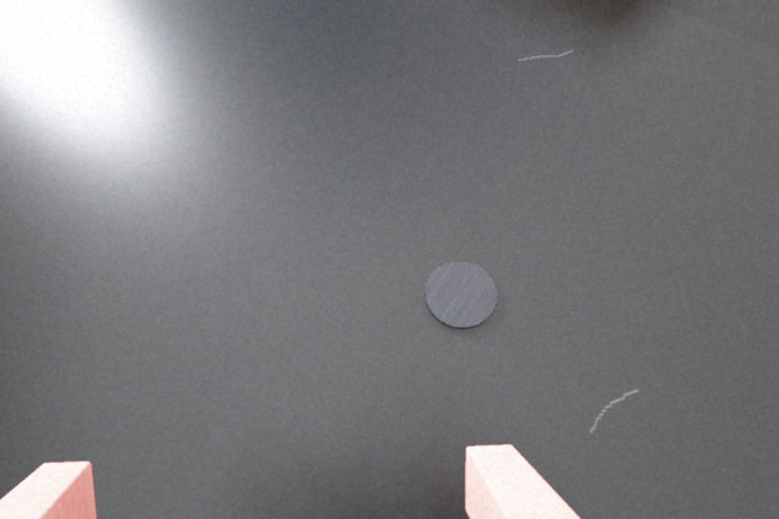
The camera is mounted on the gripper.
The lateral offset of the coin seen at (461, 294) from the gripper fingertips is 2.0 in right.
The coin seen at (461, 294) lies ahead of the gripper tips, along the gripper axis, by 2.7 in.
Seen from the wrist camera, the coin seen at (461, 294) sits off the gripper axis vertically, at 0.9 in up.
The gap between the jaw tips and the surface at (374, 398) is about 2.5 in.
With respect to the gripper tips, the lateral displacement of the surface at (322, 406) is 0.3 in right.
